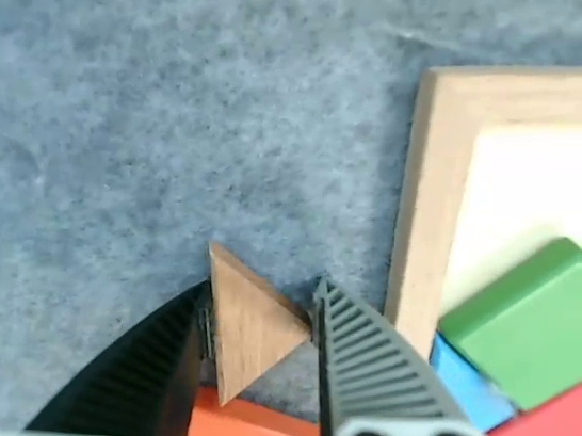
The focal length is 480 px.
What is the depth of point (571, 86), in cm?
9.5
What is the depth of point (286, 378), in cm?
13.8
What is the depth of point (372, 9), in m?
0.09
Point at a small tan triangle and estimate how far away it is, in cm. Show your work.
Pixel: (258, 325)
Edge pixels: (214, 323), (299, 318)
Span in pixels = √((299 - 214)² + (323 - 318)²) = 85 px
True span ≈ 2.2 cm
Distance = focal length · true span / span in pixels = 480 · 2.2 / 85 = 12.4 cm
